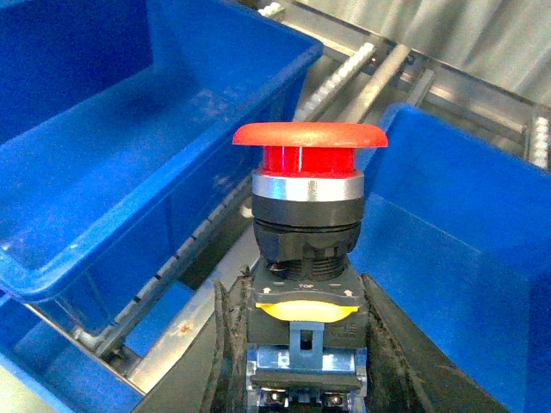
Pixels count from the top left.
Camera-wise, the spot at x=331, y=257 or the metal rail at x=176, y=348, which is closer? Closer: the spot at x=331, y=257
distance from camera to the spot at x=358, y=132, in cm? Around 7.5 cm.
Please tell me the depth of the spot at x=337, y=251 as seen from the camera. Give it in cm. That's 8.0 cm.
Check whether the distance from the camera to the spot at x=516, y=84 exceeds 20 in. yes
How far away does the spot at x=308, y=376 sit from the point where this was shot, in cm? Depth: 8.0 cm.
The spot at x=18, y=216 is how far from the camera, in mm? Approximately 448 mm.
